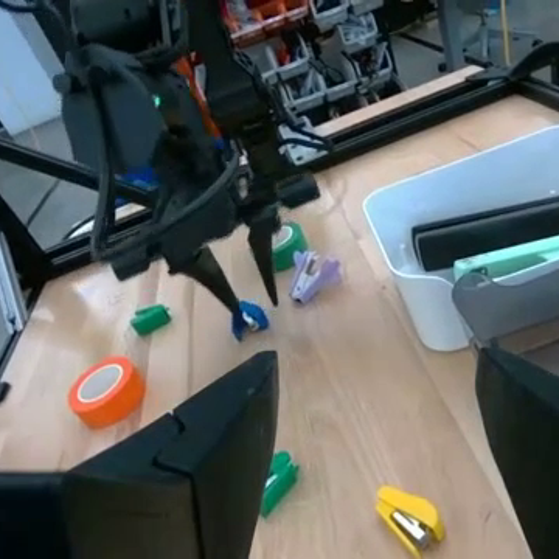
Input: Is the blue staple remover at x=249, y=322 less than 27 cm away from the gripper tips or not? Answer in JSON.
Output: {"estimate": false}
